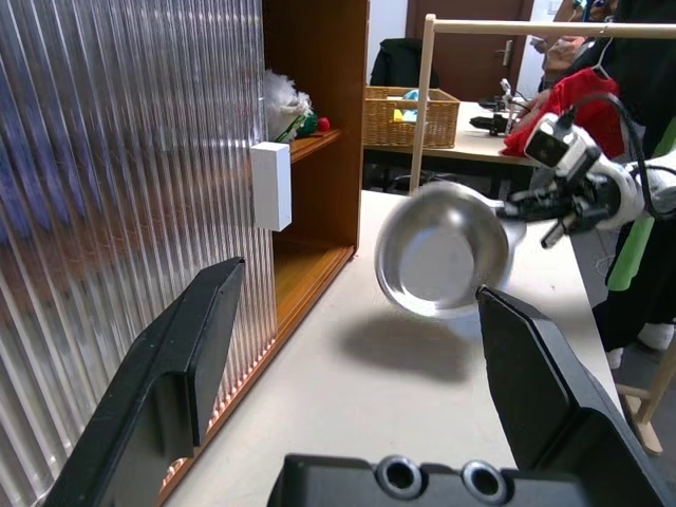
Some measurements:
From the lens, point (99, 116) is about 16.4 cm away.
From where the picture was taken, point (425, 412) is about 31.8 cm away.
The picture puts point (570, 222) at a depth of 38.3 cm.
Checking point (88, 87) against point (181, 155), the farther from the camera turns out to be point (181, 155).
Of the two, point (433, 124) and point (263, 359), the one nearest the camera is point (263, 359).
